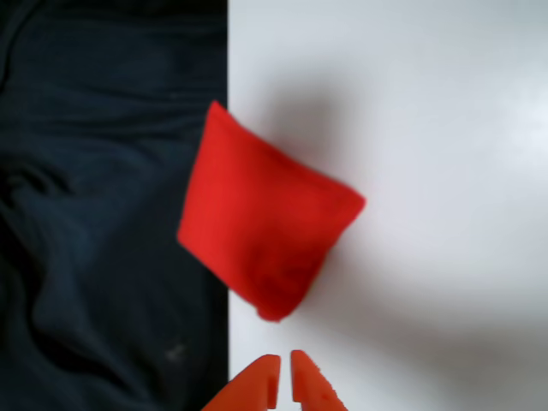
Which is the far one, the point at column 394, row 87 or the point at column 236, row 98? the point at column 236, row 98
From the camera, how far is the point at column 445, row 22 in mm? 131 mm
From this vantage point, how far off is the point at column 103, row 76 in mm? 248 mm
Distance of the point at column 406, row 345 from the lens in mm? 187 mm
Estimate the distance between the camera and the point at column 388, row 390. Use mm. 202 mm
